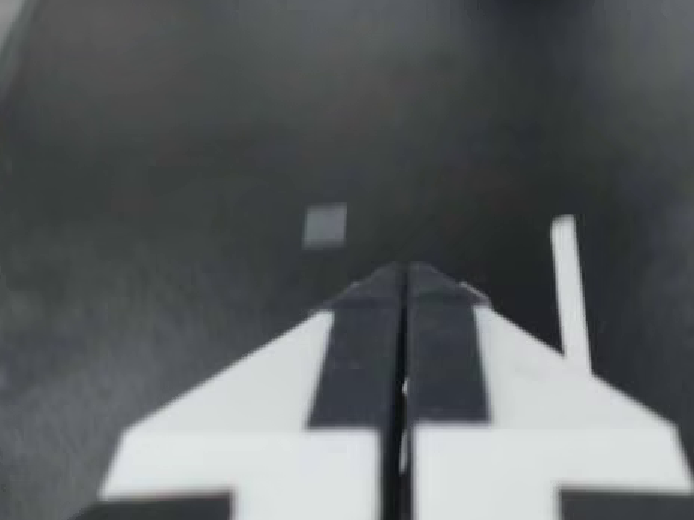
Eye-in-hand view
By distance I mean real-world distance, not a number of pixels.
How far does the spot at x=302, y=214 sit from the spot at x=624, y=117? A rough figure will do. 0.15 m
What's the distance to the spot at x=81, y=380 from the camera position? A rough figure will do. 0.40 m
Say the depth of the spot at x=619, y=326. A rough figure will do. 0.36 m
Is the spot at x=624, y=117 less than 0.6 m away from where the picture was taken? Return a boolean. true
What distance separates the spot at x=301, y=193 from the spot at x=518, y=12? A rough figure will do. 0.16 m
